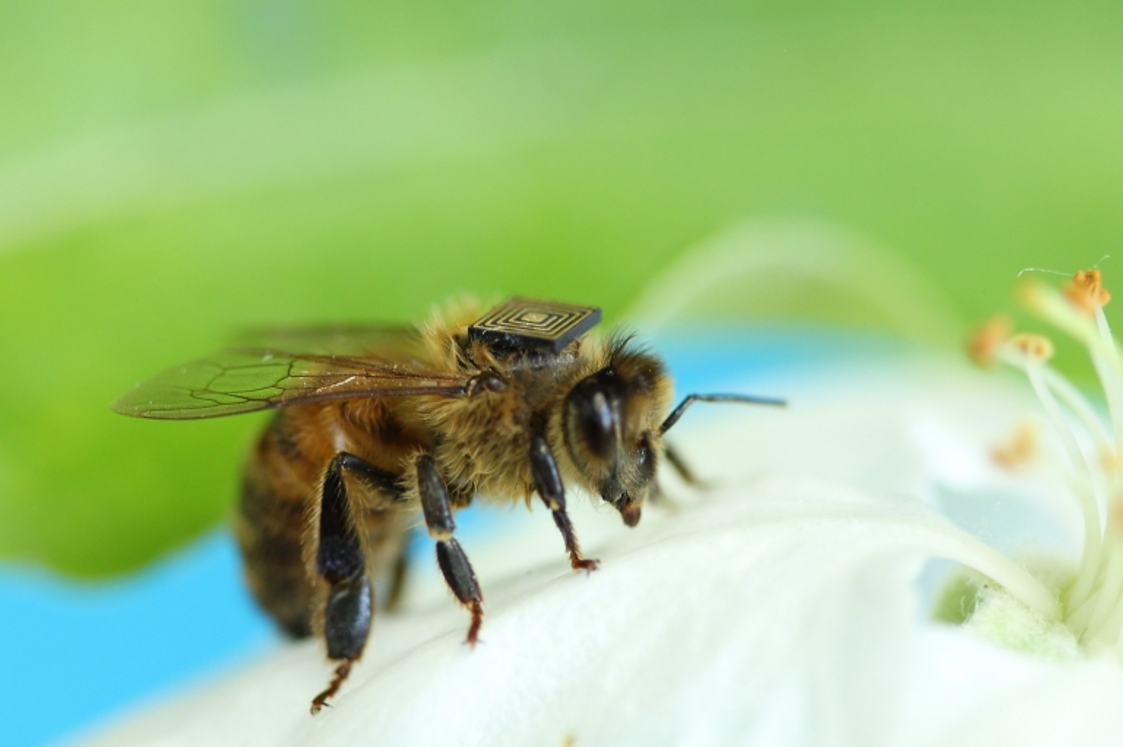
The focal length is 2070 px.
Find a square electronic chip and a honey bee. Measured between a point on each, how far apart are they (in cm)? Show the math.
Square electronic chip: at (534, 323), depth: about 4.3 cm
Honey bee: at (423, 445), depth: about 4.4 cm
Difference across the image: about 0.4 cm
Depth difference = 4.4 - 4.3 = 0.1 cm
Total distance = sqrt(difference across the image^2 + depth difference^2) = sqrt(0.4^2 + 0.1^2) = 0.4 cm
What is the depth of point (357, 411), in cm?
4.4
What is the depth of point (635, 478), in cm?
4.2
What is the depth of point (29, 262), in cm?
5.7
